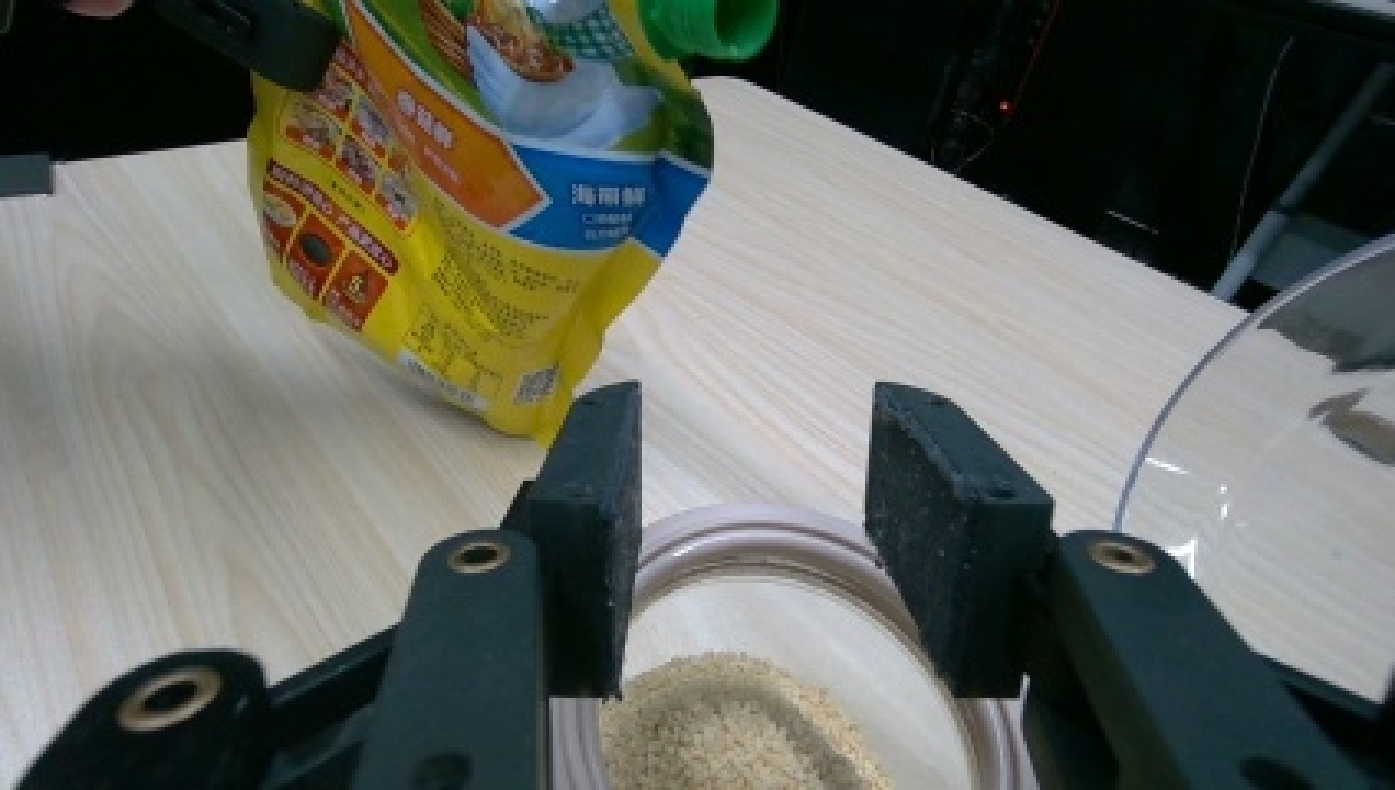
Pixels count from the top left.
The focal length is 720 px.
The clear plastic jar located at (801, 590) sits 9 inches from the camera.
